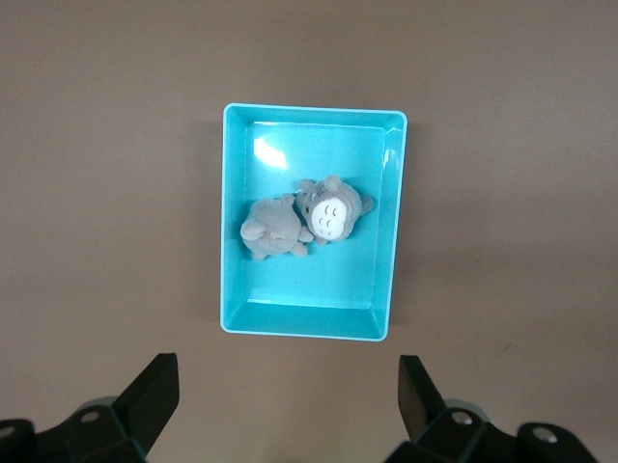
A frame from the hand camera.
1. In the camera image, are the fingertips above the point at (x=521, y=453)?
yes
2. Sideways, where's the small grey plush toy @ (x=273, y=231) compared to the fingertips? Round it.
left by 0.05 meters
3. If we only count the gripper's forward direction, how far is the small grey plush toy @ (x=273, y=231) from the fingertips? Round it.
about 0.38 meters
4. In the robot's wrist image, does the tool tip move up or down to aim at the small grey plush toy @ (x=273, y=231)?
up
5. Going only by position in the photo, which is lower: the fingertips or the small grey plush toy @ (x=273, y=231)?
the fingertips
